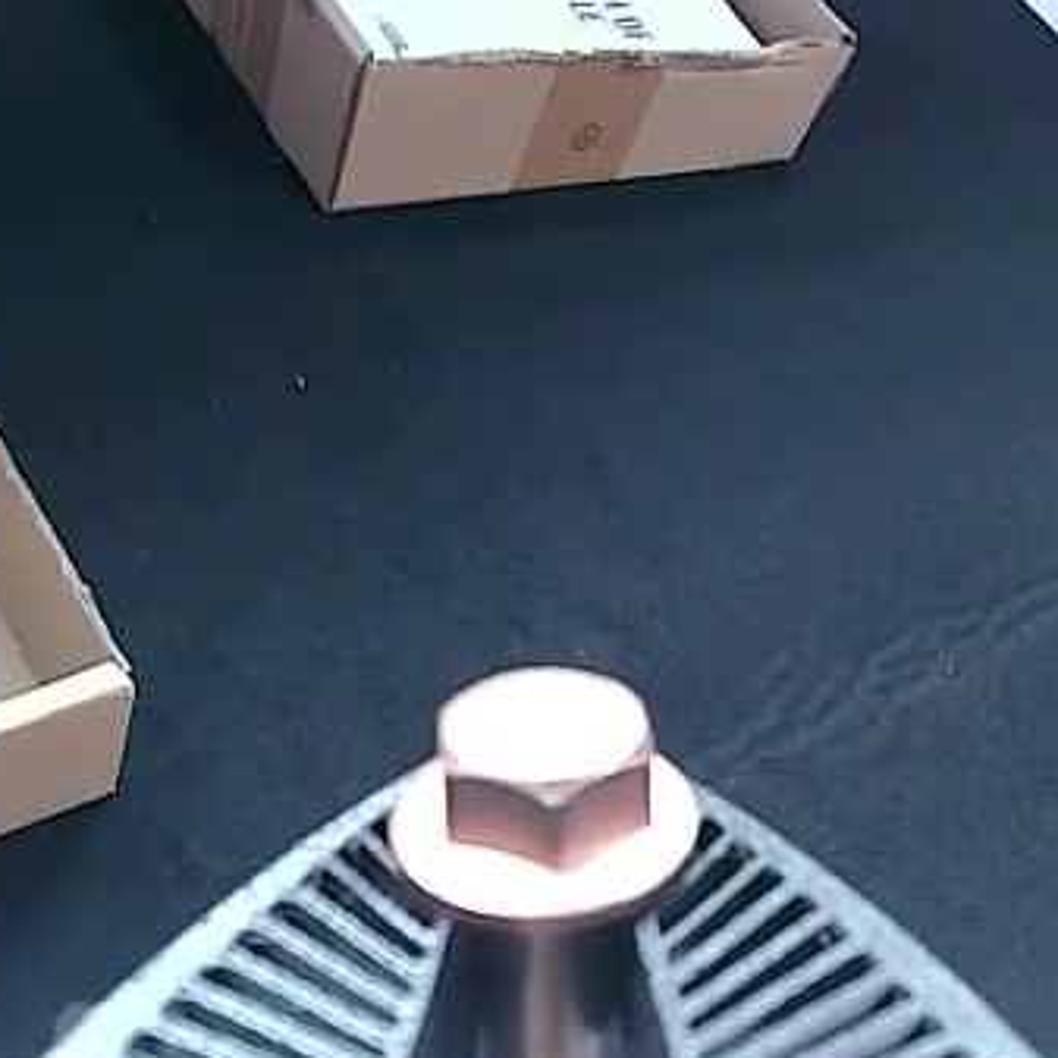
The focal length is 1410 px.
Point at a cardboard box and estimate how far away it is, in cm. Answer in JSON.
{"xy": [441, 127], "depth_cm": 40.6}
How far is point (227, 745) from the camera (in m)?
0.290
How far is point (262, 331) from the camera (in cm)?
36.2
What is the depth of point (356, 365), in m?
0.368
